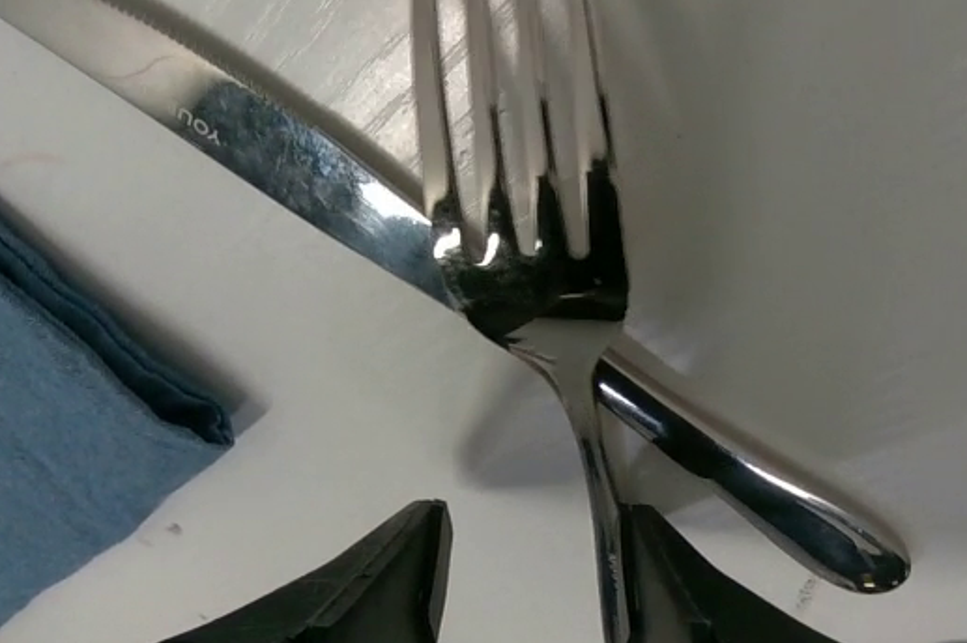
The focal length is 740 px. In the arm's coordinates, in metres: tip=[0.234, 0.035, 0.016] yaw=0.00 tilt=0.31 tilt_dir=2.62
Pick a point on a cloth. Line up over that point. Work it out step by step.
Cloth: pixel (75, 430)
Going straight down, the gripper lands at: (540, 495)
Gap right in the picture ~ -0.105 m
Gap up in the picture ~ 0.005 m
Picture right, in the arm's axes = (cos(yaw), sin(yaw)) = (cos(0.00), sin(0.00)) = (1.000, 0.000)
Picture up, in the arm's axes = (-sin(yaw), cos(yaw)) = (0.000, 1.000)
Move = gap right * picture right + gap up * picture up = -0.105 * (1.000, 0.000) + 0.005 * (0.000, 1.000) = (-0.105, 0.005) m
New position = tip + move = (0.234, 0.035) + (-0.105, 0.005) = (0.129, 0.040) m
Length of the move = sqrt((-0.105)**2 + 0.005**2) = 0.105 m
Lined up to begin with (within 0.02 m)? 0.105 >= 0.02, so no
